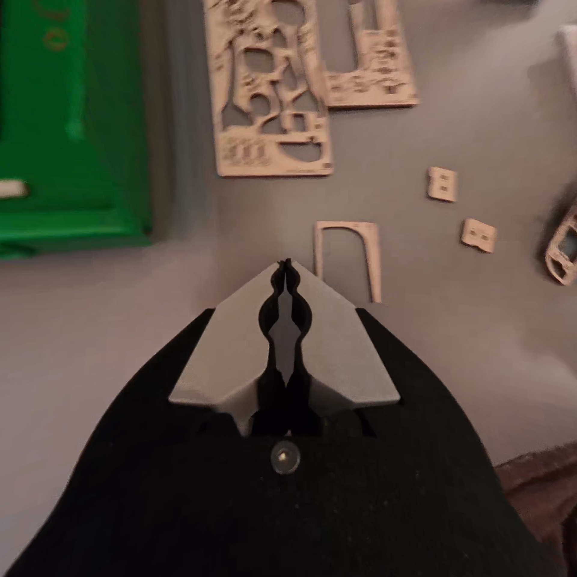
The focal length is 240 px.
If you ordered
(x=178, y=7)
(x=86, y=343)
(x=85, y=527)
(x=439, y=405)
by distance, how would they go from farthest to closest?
1. (x=178, y=7)
2. (x=86, y=343)
3. (x=439, y=405)
4. (x=85, y=527)

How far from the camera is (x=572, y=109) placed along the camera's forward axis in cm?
26.1

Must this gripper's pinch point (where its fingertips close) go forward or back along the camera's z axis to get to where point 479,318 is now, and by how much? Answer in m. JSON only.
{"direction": "forward", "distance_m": 0.062}

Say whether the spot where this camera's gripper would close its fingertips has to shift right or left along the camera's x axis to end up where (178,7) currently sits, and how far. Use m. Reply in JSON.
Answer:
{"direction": "left", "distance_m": 0.089}

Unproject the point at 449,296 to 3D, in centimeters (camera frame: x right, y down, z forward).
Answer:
(14.1, 0.7, 21.2)

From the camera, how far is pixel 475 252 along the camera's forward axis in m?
0.221

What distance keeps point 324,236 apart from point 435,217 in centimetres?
10.6

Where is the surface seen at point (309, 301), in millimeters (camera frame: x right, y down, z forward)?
(9, 6, 101)

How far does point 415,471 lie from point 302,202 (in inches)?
7.28

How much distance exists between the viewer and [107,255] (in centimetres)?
16.9

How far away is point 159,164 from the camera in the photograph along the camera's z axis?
0.182 m

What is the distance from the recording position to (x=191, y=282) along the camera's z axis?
17.7 centimetres

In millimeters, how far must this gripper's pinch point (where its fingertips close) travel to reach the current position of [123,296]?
118

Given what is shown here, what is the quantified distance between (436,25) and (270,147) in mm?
224

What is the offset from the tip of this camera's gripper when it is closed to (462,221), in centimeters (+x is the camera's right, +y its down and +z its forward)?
(16.0, -4.7, 7.0)

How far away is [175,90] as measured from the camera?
0.189 metres

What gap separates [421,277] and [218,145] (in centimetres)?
19.8

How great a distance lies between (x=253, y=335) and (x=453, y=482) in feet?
0.202

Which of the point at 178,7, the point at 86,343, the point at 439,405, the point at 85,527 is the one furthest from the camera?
the point at 178,7

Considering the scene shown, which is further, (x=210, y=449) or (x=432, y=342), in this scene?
(x=432, y=342)

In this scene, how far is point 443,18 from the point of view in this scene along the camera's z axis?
0.243 meters

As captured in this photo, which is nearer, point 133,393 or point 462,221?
point 133,393

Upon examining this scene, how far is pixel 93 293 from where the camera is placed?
166mm

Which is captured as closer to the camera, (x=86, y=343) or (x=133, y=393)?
(x=133, y=393)

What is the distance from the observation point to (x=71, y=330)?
0.161 meters

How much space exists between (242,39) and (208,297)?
0.213 metres

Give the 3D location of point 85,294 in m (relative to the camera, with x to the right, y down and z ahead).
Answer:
(-0.138, 0.004, 0.165)
